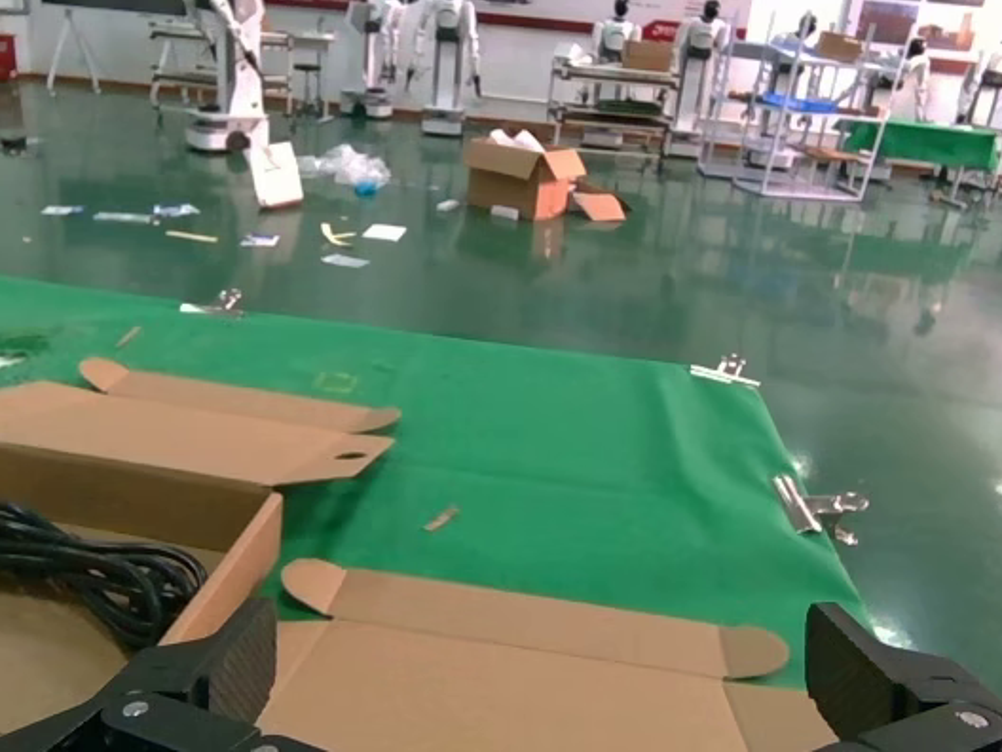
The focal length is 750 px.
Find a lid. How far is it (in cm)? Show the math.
Location: (515, 610)
Opposite edges: (307, 589), (786, 660)
Apparent size = sqrt((786 - 307)^2 + (660 - 589)^2) = 484 px
Physical size: about 28.4 cm
Depth = focal length * physical size / apparent size = 750 * 28.4 / 484 = 44.0 cm
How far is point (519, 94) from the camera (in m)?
6.666
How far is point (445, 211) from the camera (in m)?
4.412
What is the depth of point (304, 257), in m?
3.448
